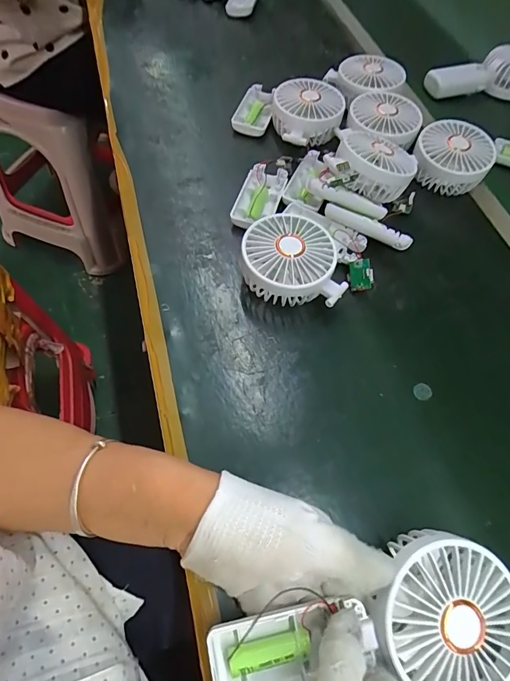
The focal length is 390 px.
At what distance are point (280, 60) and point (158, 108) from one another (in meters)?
0.219

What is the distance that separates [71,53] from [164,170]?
0.568 meters

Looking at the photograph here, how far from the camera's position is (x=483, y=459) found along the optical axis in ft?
1.061

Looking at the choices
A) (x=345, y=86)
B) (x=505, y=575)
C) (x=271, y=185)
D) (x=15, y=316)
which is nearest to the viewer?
(x=505, y=575)

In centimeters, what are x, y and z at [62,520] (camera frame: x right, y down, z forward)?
(-13.0, 12.2, 26.6)

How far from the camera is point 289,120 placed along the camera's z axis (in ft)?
1.586

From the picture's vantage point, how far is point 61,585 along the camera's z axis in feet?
0.996

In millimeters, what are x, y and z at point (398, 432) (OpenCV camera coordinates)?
(122, 78, 331)

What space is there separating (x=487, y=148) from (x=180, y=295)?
0.386m

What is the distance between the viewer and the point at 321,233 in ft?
1.224

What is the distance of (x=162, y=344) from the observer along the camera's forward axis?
35.4 centimetres

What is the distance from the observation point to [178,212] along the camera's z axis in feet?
1.436

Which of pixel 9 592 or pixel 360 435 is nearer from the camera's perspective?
pixel 9 592

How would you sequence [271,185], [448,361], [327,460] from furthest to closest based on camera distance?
1. [271,185]
2. [448,361]
3. [327,460]

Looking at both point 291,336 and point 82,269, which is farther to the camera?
point 82,269

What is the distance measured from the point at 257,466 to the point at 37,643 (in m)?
0.197

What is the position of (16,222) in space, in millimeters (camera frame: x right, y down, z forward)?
(-669, -330, 1096)

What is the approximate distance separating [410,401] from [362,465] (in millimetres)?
74

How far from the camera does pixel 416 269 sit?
1.370 ft

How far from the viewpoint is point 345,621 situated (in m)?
0.218

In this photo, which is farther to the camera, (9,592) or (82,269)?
(82,269)

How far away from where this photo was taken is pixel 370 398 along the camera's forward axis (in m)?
0.344

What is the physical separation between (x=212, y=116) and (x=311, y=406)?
51.6 centimetres
